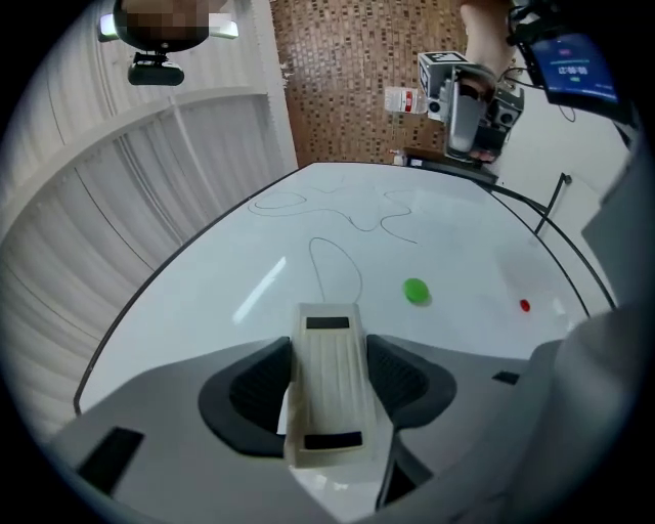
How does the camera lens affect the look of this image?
The wide fisheye lens bends straight lines and leaves the corners dark.
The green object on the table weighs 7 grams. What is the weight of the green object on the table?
The green object weighs 7 grams.
Could you estimate how far point (x=279, y=143) is from the camera? Round it.
approx. 188 cm
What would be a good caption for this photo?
A robot gripper reaches over a glossy white table with thin string and a few small objects on it.
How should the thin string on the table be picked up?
Pinch it gently and avoid tangling it.
